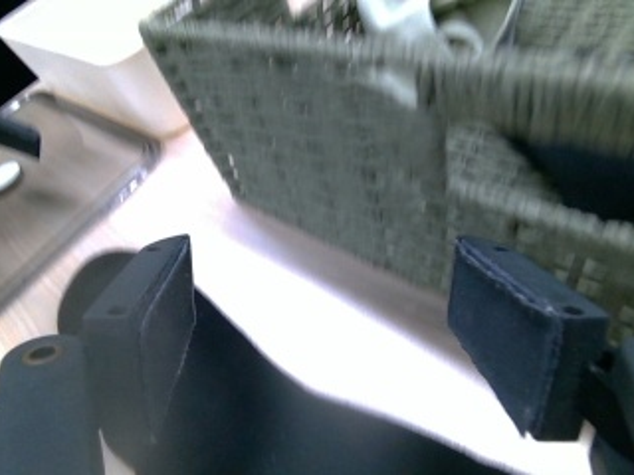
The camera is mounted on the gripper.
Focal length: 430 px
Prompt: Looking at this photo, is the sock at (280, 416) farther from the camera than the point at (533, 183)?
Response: no

